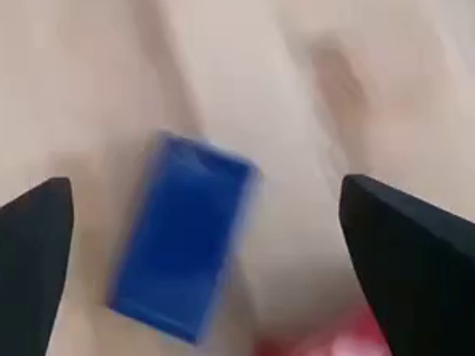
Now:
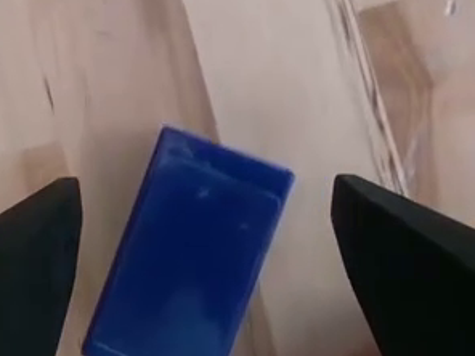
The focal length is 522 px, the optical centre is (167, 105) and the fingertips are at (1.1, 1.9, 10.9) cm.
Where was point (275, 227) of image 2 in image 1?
[246, 207]
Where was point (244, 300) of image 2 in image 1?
[222, 263]
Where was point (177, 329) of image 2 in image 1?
[179, 286]
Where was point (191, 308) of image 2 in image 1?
[188, 270]
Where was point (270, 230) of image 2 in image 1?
[241, 209]
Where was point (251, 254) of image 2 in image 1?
[226, 227]
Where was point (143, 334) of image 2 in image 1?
[154, 290]
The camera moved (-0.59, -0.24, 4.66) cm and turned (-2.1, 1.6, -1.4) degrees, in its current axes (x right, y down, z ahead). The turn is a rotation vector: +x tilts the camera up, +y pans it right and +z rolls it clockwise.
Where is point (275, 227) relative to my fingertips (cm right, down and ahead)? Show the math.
In image 1: (246, 207)
Lens distortion: small
Without the rotation = (246, 207) rotated by (2.1, -1.6, 1.4) degrees = (228, 189)
Shift in x = 228 - 275 = -47 px
Pixels from centre = 228 - 167 = 61 px
Depth = (focal length · move right - pixels from centre · move ahead) / shift = (522 · (-0.59) - 61 · 4.66) / (-47) = (-307.98 - 284.26) / (-47) = -592.24 / (-47) = 12.6 cm
Right of the camera = (x - centre x) · depth / focal length = (275 - 167) · 12.6 / 522 = 2.6 cm
Down from the camera = (y - centre y) · depth / focal length = (227 - 105) · 12.6 / 522 = 2.9 cm
From the fingertips = (right, down, depth) - fingertips = (2.6, 2.9, 12.6) - (1.1, 1.9, 10.9) = (1.5, 1.0, 1.7) cm
Between the fingers? maybe
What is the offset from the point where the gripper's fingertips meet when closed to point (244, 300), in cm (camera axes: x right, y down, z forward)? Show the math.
In image 1: (222, 263)
Lens distortion: small
Without the rotation = (222, 263) rotated by (2.1, -1.6, 1.4) degrees = (203, 243)
Shift in y = 243 - 300 = -57 px
Pixels from centre = 243 - 105 = 138 px
Depth = (focal length · move down - pixels from centre · move ahead) / shift = (522 · (-0.24) - 138 · 4.66) / (-57) = (-125.28 - 643.08) / (-57) = -768.36 / (-57) = 13.5 cm
Right of the camera = (x - centre x) · depth / focal length = (244 - 167) · 13.5 / 522 = 2.0 cm
Down from the camera = (y - centre y) · depth / focal length = (300 - 105) · 13.5 / 522 = 5.0 cm
From the fingertips = (right, down, depth) - fingertips = (2.0, 5.0, 13.5) - (1.1, 1.9, 10.9) = (0.9, 3.1, 2.6) cm
Between the fingers? no
